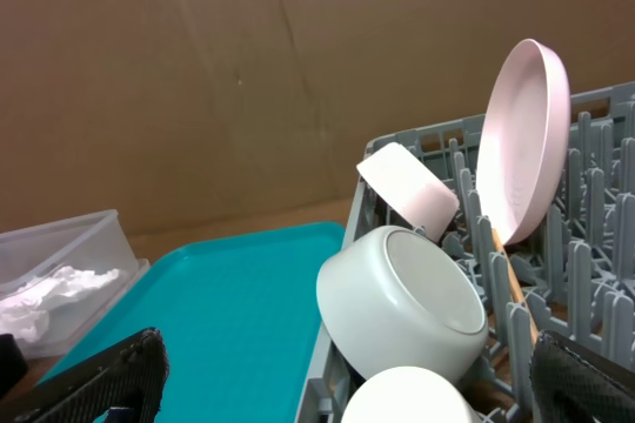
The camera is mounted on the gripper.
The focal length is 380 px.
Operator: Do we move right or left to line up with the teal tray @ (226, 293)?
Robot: left
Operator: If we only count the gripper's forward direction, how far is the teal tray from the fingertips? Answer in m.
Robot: 0.318 meters
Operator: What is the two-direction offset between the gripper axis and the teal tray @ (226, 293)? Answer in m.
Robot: 0.153 meters to the left, then 0.221 meters down
